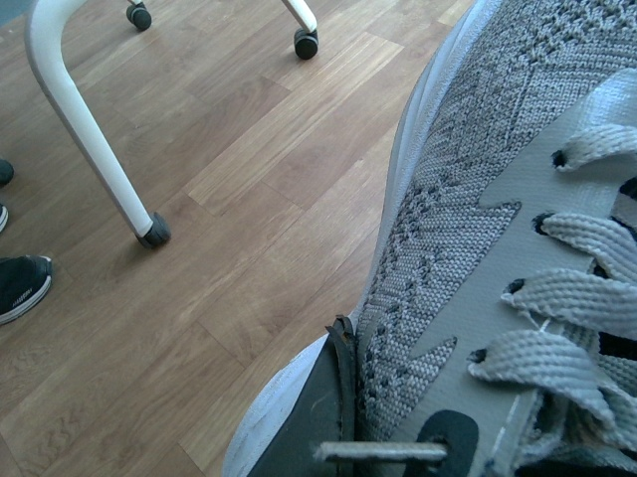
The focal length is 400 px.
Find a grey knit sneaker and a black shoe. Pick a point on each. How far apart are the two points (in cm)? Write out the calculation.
Grey knit sneaker: at (449, 228), depth ≈ 8.0 cm
Black shoe: at (21, 283), depth ≈ 64.7 cm
Difference across the image ≈ 51.9 cm
Depth difference = 64.7 - 8.0 = 56.7 cm
Distance = √(difference across the image² + depth difference²) = √(51.9² + 56.7²) = 76.9 cm
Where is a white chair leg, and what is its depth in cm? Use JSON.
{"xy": [84, 129], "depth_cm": 48.8}
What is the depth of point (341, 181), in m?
0.705
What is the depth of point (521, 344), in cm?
6.3
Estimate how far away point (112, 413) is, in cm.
56.3
